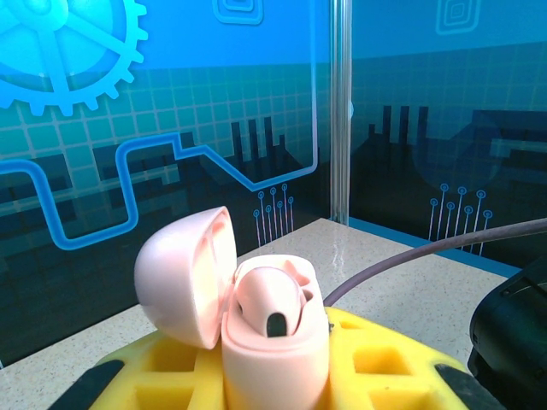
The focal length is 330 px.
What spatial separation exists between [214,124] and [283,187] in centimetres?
24.1

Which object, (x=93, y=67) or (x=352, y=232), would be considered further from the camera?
(x=352, y=232)

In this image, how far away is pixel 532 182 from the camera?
601mm

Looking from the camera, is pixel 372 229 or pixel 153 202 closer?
pixel 153 202

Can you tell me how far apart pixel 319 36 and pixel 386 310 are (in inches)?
24.37

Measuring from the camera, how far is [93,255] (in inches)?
21.51

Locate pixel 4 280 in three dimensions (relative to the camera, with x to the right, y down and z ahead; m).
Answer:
(-0.385, 0.109, 0.471)

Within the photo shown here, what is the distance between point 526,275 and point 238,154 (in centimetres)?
59.4

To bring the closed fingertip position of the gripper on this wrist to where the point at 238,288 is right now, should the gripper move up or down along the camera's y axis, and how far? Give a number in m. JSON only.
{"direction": "up", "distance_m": 0.018}

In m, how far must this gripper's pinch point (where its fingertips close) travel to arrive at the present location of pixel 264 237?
0.710

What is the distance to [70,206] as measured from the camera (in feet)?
1.669

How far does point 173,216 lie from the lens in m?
0.630

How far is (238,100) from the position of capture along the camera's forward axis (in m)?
0.671

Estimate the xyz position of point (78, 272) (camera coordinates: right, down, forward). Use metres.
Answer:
(-0.317, 0.110, 0.535)

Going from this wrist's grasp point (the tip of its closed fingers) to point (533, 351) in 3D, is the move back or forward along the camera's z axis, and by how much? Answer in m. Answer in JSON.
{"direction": "forward", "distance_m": 0.044}

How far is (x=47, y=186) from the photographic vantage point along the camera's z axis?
48.3 cm

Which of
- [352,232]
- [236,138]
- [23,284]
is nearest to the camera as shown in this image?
[23,284]

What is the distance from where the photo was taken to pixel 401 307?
558mm

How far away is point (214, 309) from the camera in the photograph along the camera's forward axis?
6.7 centimetres

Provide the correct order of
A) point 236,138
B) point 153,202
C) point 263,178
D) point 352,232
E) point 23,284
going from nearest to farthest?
point 23,284 < point 153,202 < point 236,138 < point 263,178 < point 352,232

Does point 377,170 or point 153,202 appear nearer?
point 153,202

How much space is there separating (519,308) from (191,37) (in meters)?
0.605

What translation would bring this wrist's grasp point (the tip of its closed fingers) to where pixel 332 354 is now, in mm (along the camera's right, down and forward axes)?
(11, -3, -25)

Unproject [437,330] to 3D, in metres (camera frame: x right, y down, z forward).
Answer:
(0.249, 0.192, 0.501)

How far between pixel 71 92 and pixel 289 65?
1.457 ft

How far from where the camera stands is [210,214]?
0.079 metres

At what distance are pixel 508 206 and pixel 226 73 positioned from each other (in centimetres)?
60.6
